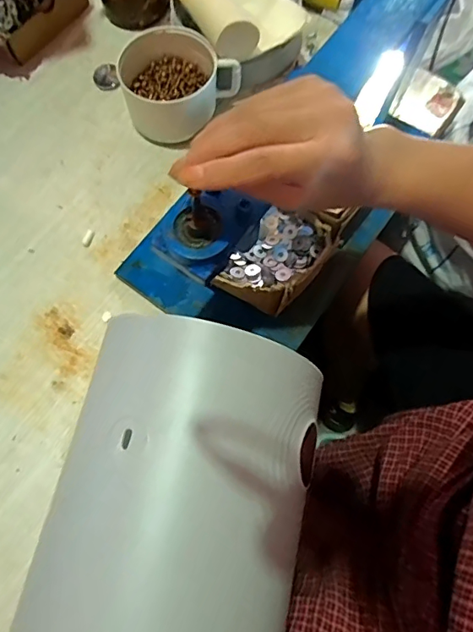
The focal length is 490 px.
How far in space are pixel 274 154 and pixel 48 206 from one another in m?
0.38

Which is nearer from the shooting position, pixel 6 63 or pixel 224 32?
pixel 224 32

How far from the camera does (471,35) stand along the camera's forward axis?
80.8 cm

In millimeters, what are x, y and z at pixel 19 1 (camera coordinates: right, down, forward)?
(-260, -375, 546)

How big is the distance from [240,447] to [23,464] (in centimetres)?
29.9

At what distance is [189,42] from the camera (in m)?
0.54

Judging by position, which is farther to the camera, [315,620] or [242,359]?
[315,620]

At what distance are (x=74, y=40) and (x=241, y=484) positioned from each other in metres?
0.62

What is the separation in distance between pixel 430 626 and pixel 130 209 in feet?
1.66

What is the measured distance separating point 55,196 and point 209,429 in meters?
0.41

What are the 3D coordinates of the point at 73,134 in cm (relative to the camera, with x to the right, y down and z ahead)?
(-20.2, -22.5, 58.0)

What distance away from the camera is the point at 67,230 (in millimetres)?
540

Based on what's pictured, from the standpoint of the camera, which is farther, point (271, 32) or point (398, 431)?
point (398, 431)

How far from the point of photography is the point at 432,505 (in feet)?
1.64

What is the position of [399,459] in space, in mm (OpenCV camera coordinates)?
(190, 168, 599)

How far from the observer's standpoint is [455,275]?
2.364ft

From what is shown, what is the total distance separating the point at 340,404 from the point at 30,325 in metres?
0.75

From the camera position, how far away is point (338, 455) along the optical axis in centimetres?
70.3

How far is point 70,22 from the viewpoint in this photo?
0.62 metres

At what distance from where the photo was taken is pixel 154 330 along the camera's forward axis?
29.2cm

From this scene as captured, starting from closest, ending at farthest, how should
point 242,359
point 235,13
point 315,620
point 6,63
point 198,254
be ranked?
1. point 242,359
2. point 198,254
3. point 315,620
4. point 235,13
5. point 6,63

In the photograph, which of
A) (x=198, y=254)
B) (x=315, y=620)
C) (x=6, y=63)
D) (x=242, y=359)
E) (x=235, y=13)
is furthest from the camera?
(x=6, y=63)

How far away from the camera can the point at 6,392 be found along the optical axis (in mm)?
488
